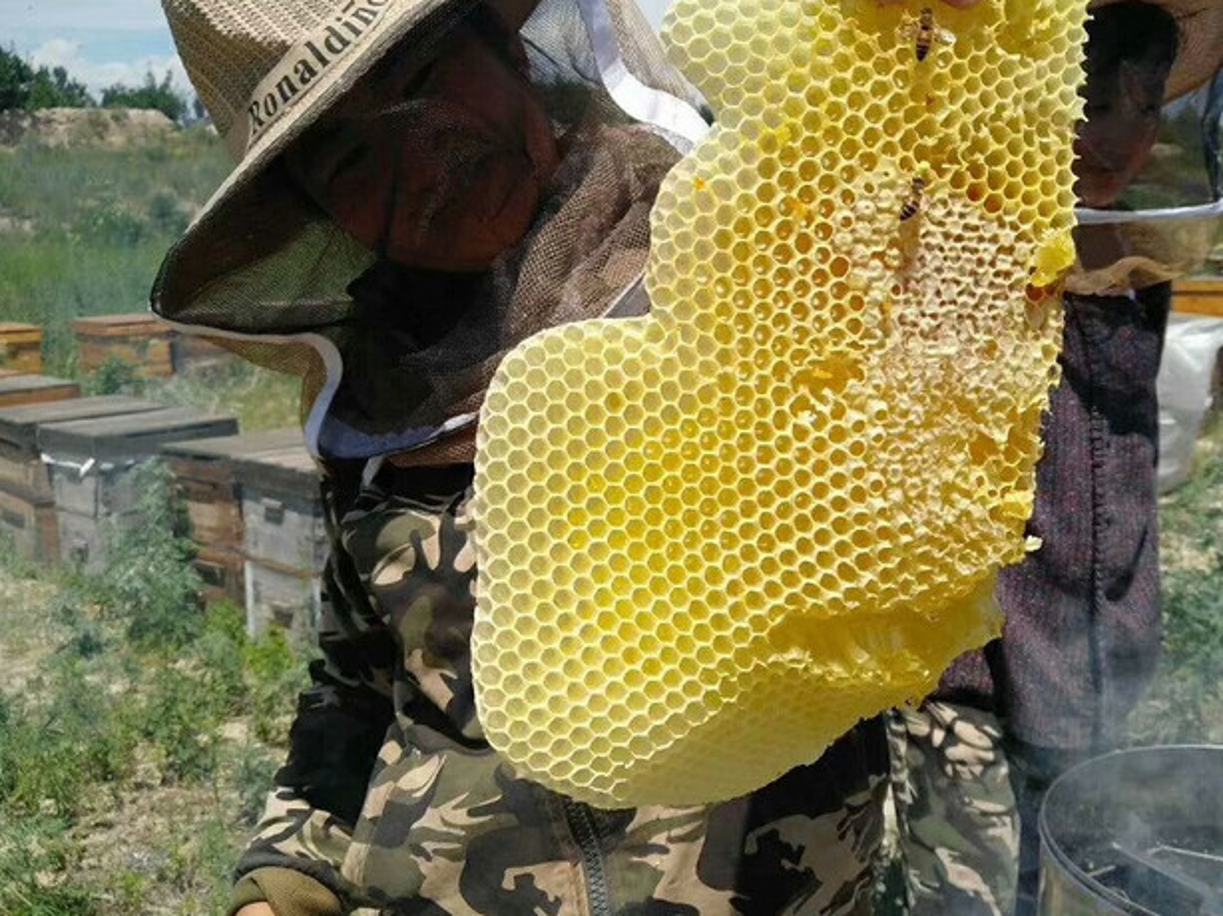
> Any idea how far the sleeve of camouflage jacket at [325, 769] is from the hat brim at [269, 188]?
Approximately 1.5 ft.
